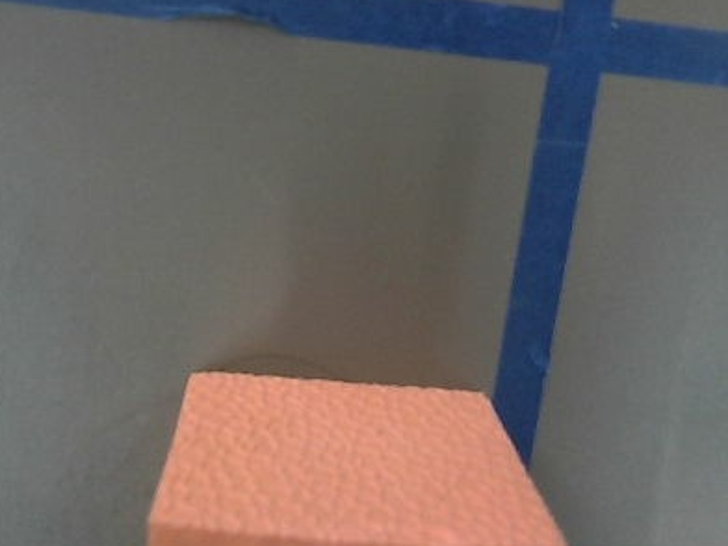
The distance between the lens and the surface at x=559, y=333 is 0.17 metres.
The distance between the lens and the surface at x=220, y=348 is 0.17 metres.
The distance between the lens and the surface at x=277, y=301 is 0.17 metres.
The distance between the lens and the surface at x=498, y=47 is 0.16 metres.
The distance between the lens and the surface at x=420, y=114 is 0.16 metres.
